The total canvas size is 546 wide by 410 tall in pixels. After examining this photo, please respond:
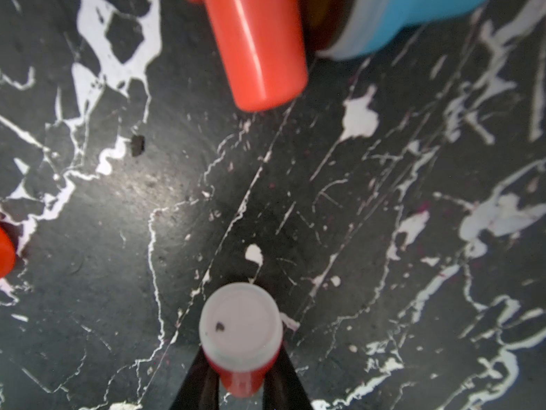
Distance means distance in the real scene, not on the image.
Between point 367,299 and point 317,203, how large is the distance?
42 millimetres

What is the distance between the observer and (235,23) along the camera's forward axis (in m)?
0.044

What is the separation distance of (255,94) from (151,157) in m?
0.038

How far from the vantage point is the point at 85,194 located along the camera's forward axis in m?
0.069

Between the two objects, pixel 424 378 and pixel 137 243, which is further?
pixel 424 378

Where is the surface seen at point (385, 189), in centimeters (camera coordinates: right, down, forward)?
(3.5, -0.4, 7.9)

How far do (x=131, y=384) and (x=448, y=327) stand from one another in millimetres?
137

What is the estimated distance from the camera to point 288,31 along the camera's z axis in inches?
1.81

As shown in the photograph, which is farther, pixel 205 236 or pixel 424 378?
pixel 424 378

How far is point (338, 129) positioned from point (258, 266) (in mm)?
50

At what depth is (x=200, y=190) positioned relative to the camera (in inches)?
2.87

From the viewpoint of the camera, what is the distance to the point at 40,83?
5.8 cm

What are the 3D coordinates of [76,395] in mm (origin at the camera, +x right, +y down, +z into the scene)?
(-93, 85, 98)

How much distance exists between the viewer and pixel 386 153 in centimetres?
7.5

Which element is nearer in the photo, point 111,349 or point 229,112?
point 229,112

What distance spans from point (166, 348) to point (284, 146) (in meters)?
0.091

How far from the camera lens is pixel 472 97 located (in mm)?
73

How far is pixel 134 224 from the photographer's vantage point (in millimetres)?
74

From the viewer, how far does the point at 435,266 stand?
91mm

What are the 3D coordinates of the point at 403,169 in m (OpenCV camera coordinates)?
(0.039, -0.010, 0.077)

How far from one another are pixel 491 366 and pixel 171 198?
0.478ft
